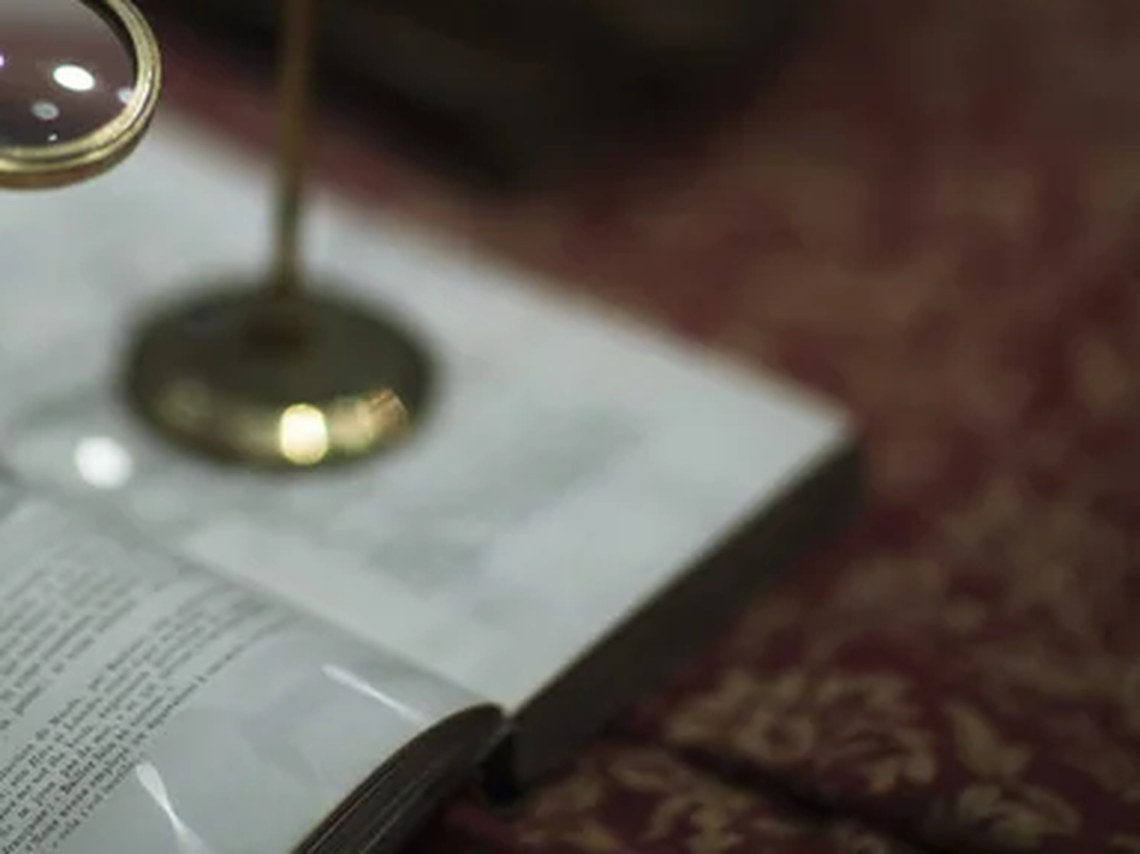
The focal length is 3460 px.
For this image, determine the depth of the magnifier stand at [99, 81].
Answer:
64.4cm
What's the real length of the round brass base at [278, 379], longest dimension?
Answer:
6.8cm
